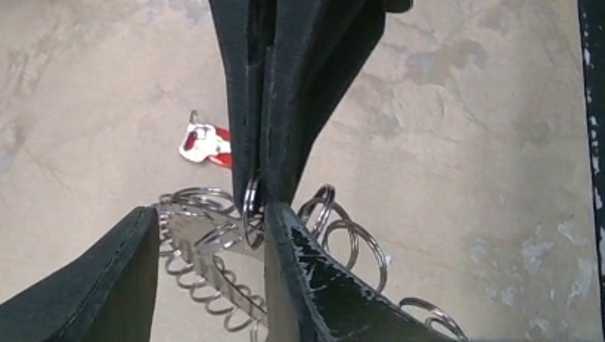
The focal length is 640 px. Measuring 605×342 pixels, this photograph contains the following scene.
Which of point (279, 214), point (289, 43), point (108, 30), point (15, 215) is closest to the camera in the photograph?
point (279, 214)

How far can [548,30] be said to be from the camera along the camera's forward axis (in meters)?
0.379

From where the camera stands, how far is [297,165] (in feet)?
0.599

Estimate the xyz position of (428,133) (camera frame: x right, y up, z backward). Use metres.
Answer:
(0.069, 0.022, -0.361)

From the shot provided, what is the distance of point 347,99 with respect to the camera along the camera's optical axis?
0.382 metres

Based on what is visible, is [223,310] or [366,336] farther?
[223,310]

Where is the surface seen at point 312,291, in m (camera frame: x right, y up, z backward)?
(0.001, -0.017, -0.094)

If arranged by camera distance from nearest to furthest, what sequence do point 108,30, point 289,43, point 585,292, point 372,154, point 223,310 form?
point 289,43 < point 585,292 < point 223,310 < point 372,154 < point 108,30

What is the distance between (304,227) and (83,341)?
0.061 metres

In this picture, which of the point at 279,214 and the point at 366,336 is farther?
the point at 279,214

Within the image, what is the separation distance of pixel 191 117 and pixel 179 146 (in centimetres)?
2.1

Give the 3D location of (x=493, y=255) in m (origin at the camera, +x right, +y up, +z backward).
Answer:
(0.092, -0.040, -0.323)

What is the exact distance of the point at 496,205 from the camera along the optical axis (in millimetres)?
334

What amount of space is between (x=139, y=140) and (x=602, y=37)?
28.0cm

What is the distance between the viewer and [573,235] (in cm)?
32.1

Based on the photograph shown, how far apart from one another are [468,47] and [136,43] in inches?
8.83

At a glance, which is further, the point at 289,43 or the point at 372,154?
the point at 372,154

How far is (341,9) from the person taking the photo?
17.5cm

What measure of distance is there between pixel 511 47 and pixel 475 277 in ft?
0.466

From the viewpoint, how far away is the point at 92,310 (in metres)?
0.083

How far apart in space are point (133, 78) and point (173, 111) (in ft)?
0.147

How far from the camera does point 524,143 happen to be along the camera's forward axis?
0.348 metres

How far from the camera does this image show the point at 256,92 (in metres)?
0.169
